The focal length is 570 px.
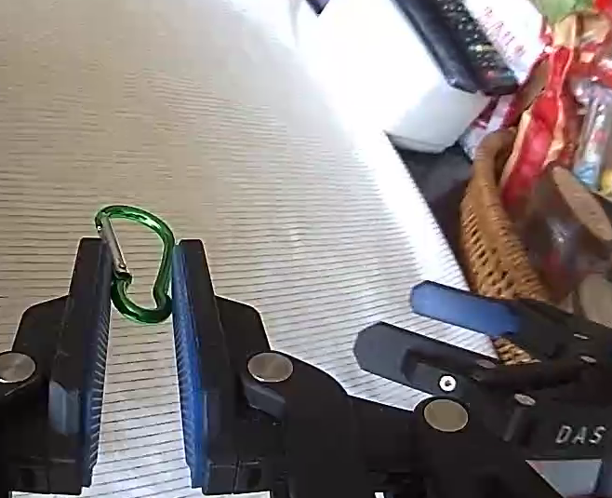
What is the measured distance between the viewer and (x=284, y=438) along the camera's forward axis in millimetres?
74

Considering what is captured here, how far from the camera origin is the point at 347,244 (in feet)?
1.43

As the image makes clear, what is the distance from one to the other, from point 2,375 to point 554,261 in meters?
0.44

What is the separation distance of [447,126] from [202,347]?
19.28 inches

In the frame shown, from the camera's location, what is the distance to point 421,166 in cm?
57.6

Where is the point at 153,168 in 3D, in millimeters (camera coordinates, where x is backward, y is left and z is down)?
(-366, 100, -52)

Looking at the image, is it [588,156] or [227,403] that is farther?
[588,156]

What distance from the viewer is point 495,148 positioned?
517 millimetres

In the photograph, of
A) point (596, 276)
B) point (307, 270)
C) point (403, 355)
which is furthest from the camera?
point (596, 276)

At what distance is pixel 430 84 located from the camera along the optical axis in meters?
0.48

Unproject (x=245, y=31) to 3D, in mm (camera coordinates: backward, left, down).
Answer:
(-530, 55, -211)

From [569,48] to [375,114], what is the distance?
19.7 centimetres

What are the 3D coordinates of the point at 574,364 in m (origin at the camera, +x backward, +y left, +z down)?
(-0.200, -0.104, 0.048)

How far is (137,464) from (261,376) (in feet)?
0.67

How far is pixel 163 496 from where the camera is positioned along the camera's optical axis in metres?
0.26

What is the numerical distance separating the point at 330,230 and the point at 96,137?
18.5 centimetres

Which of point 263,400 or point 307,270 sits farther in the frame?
point 307,270

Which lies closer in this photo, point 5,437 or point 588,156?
point 5,437

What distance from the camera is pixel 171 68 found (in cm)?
43.4

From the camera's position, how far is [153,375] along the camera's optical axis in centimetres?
28.8

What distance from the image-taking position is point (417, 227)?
48.4 centimetres

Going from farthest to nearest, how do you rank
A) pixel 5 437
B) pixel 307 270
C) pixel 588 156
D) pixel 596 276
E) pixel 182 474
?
pixel 588 156 → pixel 596 276 → pixel 307 270 → pixel 182 474 → pixel 5 437

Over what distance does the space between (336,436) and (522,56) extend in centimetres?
51.7
